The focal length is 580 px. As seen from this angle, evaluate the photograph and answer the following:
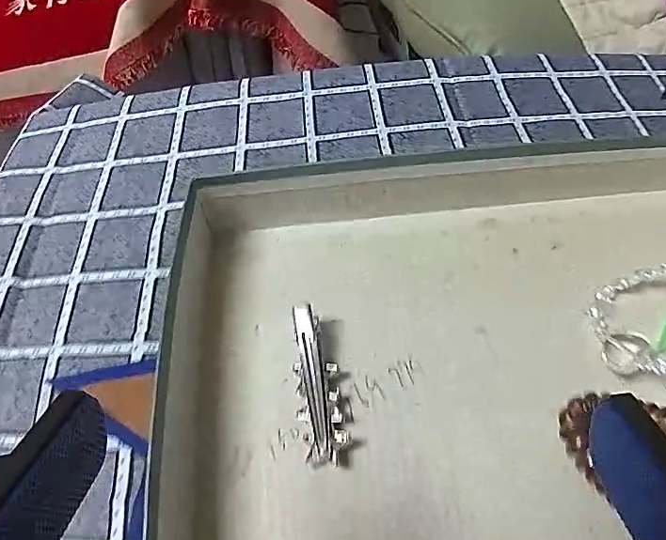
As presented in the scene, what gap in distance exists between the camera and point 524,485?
7.05 inches

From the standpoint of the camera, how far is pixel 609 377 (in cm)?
20.3

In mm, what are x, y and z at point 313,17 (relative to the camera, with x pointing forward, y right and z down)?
(757, -28, -352)

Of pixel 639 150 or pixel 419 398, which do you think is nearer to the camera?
pixel 419 398

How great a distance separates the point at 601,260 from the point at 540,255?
1.14 inches

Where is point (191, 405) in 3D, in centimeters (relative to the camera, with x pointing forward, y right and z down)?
(19.7, -5.0, 4.8)

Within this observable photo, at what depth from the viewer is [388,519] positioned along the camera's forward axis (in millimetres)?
177

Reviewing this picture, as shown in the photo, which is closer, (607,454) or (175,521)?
(607,454)

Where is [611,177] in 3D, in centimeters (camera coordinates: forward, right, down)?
(25.8, 13.6, -4.3)

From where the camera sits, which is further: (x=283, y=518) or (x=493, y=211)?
(x=493, y=211)

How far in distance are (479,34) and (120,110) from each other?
0.359 metres

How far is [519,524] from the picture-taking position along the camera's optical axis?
170 millimetres

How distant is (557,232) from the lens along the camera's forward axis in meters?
0.252

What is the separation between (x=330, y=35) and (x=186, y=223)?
627 mm

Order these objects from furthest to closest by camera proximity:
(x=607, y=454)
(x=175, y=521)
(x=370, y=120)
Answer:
1. (x=370, y=120)
2. (x=175, y=521)
3. (x=607, y=454)

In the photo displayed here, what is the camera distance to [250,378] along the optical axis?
216mm

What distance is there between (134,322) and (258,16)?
2.147 feet

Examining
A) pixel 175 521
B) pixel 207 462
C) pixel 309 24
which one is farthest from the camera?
pixel 309 24

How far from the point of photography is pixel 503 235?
253 millimetres

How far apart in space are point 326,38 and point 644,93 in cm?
54.2

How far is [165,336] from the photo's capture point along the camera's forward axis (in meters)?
0.194

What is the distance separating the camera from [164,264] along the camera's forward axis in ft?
0.849

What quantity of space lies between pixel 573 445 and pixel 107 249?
0.726 ft
